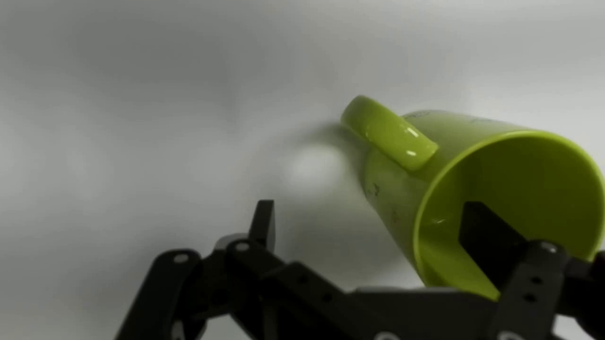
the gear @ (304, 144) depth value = no gear in this image
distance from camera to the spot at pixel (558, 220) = 17.5 cm
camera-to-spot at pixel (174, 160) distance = 22.4 cm
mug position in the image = (525, 175)
